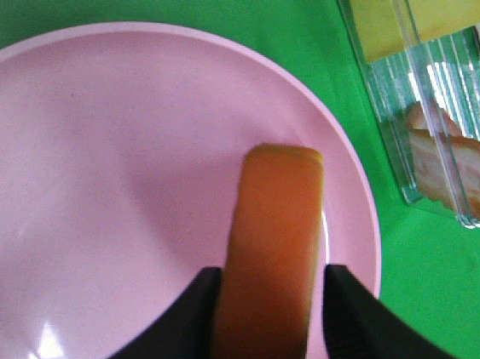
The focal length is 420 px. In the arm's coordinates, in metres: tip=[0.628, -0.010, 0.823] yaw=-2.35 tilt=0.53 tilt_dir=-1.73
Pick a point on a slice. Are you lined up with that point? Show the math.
Slice: pixel (258, 346)
Where the gripper would land: (192, 242)
Error right in the image ≈ -0.014 m, after correcting for the viewing angle (in raw pixels, the point is right of the landing spot)
Error up in the image ≈ -0.003 m
Image right, in the arm's axes = (cos(yaw), sin(yaw)) = (cos(-2.35), sin(-2.35)) = (-0.703, -0.711)
Image up, in the arm's axes = (-sin(yaw), cos(yaw)) = (0.711, -0.703)
Move = error right · image right + error up · image up = -0.014 · (-0.703, -0.711) + (-0.003) · (0.711, -0.703) = (0.008, 0.012) m
Goal = tip + move = (0.628, -0.010) + (0.008, 0.012) = (0.636, 0.002) m
Length of the move = √(0.008² + 0.012²) = 0.014 m
Lined up (within 0.02 m)? 0.014 < 0.02, so yes
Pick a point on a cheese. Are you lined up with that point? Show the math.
Cheese: pixel (438, 17)
Where the gripper would land: (192, 242)
Error right in the image ≈ 0.096 m
Error up in the image ≈ 0.102 m
Image right, in the arm's axes = (cos(yaw), sin(yaw)) = (cos(-2.35), sin(-2.35)) = (-0.703, -0.711)
Image up, in the arm's axes = (-sin(yaw), cos(yaw)) = (0.711, -0.703)
Move = error right · image right + error up · image up = 0.096 · (-0.703, -0.711) + 0.102 · (0.711, -0.703) = (0.005, -0.140) m
Goal = tip + move = (0.628, -0.010) + (0.005, -0.140) = (0.633, -0.150) m
Length of the move = √(0.005² + (-0.140)²) = 0.140 m
Lined up (within 0.02 m)? 0.140 ≥ 0.02, so no
